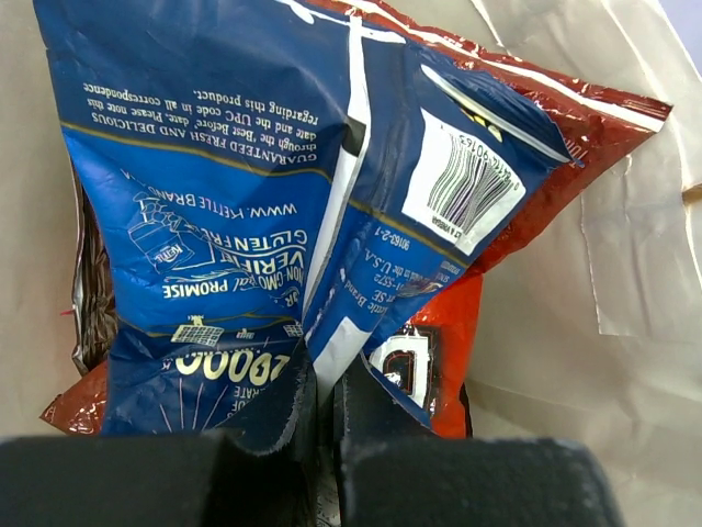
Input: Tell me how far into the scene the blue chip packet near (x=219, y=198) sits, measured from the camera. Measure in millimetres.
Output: 101 mm.
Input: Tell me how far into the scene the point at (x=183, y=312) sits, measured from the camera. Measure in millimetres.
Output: 120 mm.
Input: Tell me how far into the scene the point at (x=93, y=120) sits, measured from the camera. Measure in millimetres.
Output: 94 mm.
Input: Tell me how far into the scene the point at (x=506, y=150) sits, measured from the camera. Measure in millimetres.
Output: 107 mm.
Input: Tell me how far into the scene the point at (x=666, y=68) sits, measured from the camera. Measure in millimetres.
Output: 115 mm.
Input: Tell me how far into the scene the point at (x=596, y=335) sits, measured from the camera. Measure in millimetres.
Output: 152 mm.
